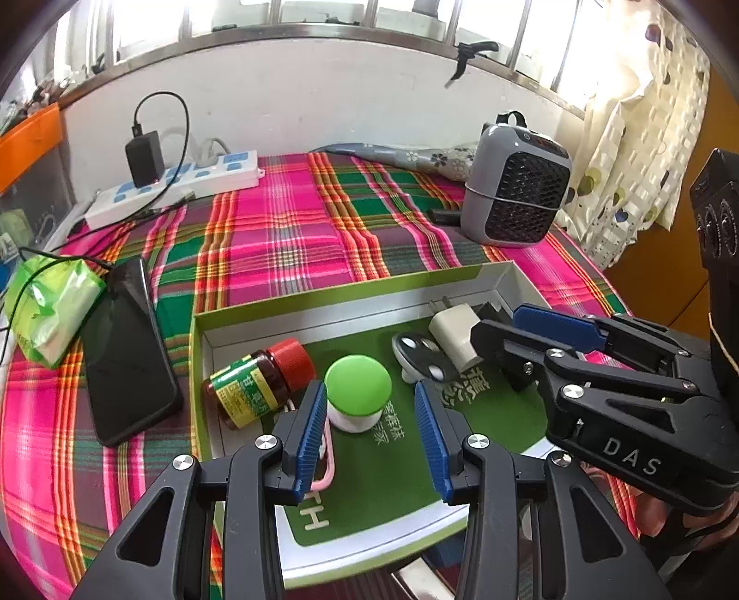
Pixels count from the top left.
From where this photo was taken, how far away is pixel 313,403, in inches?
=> About 3.9 inches from the camera.
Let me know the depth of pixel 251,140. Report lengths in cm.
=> 35.1 centimetres from the camera.
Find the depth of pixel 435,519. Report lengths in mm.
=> About 119 millimetres from the camera.
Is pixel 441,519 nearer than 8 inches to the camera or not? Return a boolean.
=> true
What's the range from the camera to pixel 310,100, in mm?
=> 331 millimetres or so.
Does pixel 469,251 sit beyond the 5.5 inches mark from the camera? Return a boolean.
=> true
